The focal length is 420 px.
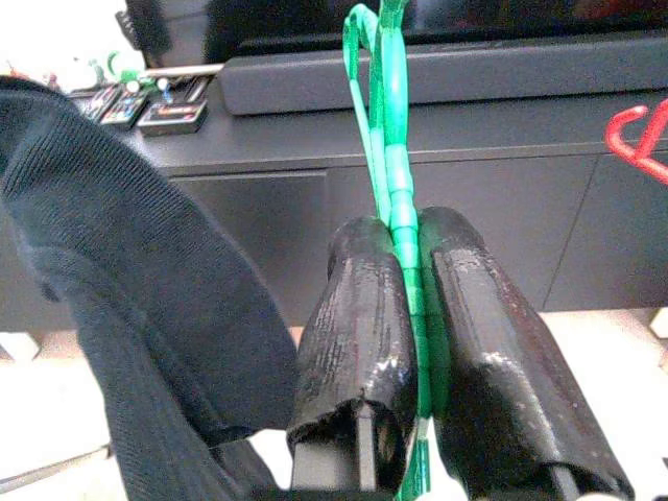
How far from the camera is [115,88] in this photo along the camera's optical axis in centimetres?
83.3

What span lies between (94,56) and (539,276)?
3.104 feet

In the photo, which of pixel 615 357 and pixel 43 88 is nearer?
pixel 43 88

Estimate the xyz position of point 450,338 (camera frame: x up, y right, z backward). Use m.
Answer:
(-0.013, 0.016, -0.061)

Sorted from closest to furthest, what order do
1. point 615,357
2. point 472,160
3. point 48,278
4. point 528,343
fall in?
point 528,343
point 48,278
point 472,160
point 615,357

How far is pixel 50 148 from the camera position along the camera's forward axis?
128 mm

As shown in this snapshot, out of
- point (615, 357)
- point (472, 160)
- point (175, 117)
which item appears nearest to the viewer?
point (472, 160)

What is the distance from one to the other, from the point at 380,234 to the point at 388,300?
0.021m

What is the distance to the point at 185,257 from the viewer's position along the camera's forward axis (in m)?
0.150

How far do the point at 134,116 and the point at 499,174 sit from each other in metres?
0.614

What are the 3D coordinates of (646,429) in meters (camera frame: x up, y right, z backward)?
(-0.351, 0.600, -0.819)

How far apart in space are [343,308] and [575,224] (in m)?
0.672

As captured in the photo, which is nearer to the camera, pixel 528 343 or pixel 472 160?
pixel 528 343

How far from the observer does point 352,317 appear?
6.1cm

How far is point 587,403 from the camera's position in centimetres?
5.6

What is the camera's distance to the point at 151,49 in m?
0.725

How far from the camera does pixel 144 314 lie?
0.474ft

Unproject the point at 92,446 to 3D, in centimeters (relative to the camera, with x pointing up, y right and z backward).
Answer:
(-40.1, -49.6, -85.1)

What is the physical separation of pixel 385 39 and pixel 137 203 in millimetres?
97

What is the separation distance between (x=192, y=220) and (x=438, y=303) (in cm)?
10.9

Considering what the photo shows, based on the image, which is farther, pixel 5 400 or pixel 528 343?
pixel 5 400

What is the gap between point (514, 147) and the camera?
1.823 feet

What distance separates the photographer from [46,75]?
0.864 meters
